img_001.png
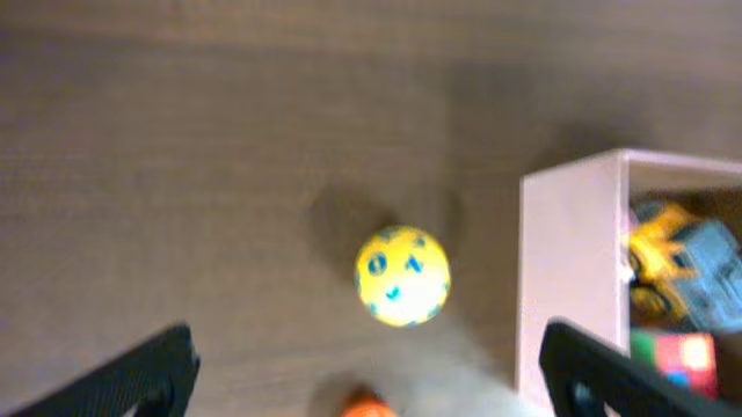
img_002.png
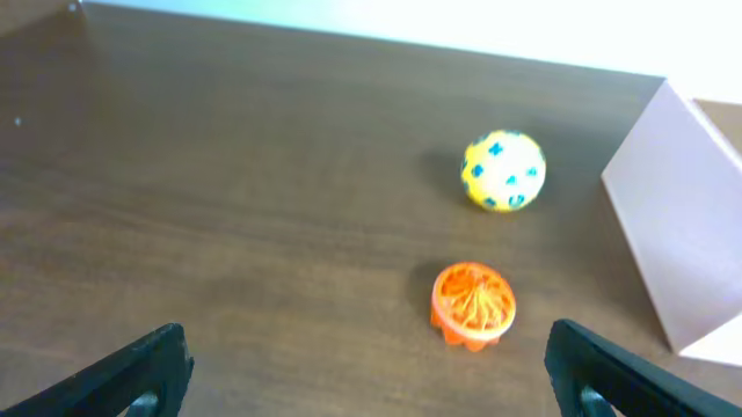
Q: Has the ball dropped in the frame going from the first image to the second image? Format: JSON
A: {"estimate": "no"}
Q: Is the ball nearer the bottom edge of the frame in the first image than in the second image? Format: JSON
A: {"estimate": "yes"}
